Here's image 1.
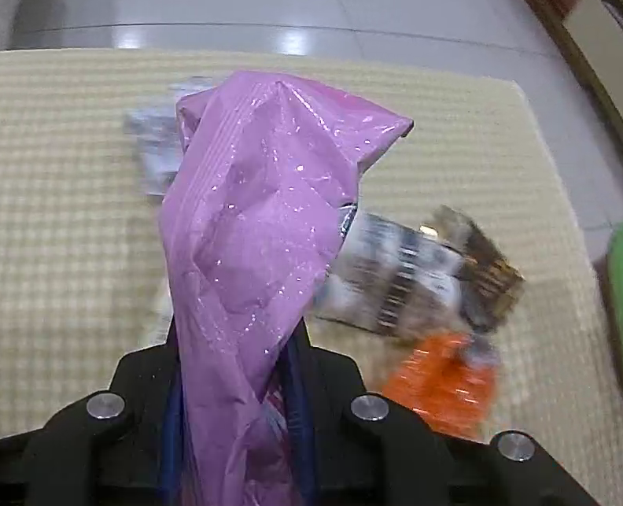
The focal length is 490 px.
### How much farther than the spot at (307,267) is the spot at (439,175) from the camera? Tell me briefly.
10.5 inches more distance.

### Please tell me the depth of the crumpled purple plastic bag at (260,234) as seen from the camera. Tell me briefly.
4.1 inches.

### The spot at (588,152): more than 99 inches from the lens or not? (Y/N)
N

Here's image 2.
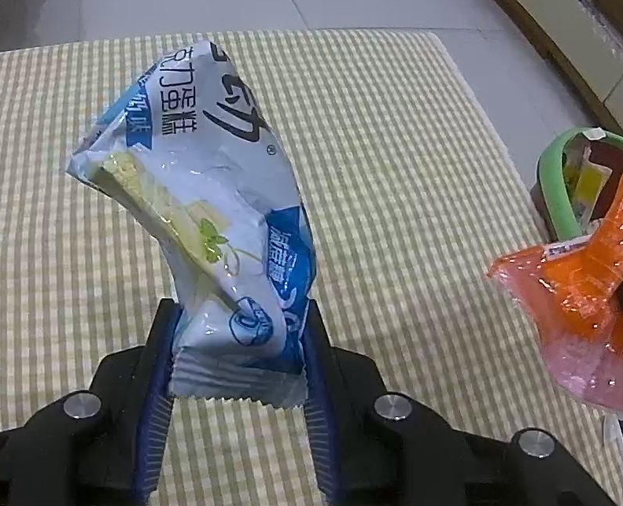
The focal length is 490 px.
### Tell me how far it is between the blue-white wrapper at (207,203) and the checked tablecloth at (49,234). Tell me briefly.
Roughly 9.9 inches in a straight line.

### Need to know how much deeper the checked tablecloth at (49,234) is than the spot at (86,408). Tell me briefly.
About 8.7 inches further away.

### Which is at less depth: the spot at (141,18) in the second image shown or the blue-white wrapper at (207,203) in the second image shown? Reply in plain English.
Going with the blue-white wrapper at (207,203) in the second image shown.

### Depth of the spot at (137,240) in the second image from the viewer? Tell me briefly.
I'd say 12.2 inches.

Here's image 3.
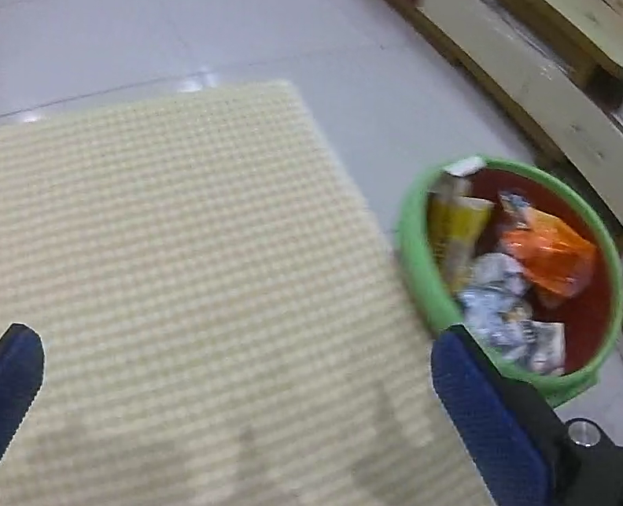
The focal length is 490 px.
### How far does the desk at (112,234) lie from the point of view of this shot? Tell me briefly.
Approximately 13.8 inches.

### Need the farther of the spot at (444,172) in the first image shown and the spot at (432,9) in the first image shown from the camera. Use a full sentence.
The spot at (432,9) in the first image shown sits farther back.

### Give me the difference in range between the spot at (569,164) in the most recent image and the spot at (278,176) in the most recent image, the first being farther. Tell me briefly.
Close to 32.4 inches.

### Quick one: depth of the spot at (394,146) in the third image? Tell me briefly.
It's roughly 45.1 inches from the lens.

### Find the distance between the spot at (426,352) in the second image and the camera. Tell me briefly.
Estimated at 12.6 inches.

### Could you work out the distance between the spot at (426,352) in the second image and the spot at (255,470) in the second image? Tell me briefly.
Somewhere around 5.4 inches.

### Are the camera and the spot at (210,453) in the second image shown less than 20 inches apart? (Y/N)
Y

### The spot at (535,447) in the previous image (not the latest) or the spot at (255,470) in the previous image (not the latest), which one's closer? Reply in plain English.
The spot at (535,447) in the previous image (not the latest), it seems.

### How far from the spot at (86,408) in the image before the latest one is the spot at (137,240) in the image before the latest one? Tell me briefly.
9.8 inches or so.

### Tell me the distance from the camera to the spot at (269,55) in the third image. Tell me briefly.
The depth is 49.3 inches.

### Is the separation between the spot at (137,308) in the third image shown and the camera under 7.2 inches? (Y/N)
N

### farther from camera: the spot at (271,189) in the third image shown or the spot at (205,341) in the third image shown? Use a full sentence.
The spot at (271,189) in the third image shown, it's more distant.

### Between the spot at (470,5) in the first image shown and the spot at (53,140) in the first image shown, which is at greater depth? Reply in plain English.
The spot at (470,5) in the first image shown, by depth.

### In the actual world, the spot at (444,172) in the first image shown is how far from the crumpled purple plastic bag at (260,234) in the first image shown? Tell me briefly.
It's about 11.8 inches.

